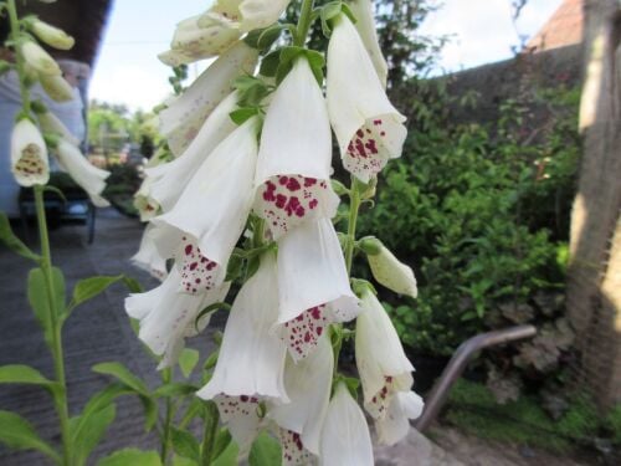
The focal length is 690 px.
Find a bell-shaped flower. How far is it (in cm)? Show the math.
Position in the image: (249, 357)
Edges: (241, 449), (268, 252)
Size in the image = √((268 - 241)² + (449 - 252)²) = 199 px
Physical size ≈ 6.1 cm
Depth = focal length · physical size / size in the image = 690 · 6.1 / 199 = 21.2 cm
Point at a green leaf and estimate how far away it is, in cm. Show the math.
Position in the image: (42, 298)
Edges: (40, 269), (49, 346)
Size in the image = √((49 - 40)² + (346 - 269)²) = 78 px
Physical size ≈ 4.1 cm
Depth = focal length · physical size / size in the image = 690 · 4.1 / 78 = 36.3 cm
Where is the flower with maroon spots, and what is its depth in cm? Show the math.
Position in the image: (296, 155)
Edges: (290, 230), (301, 57)
Size in the image = √((301 - 290)² + (230 - 57)²) = 173 px
Physical size ≈ 5.1 cm
Depth = focal length · physical size / size in the image = 690 · 5.1 / 173 = 20.3 cm
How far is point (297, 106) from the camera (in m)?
0.20
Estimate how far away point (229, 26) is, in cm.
21.6
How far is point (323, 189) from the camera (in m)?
0.20
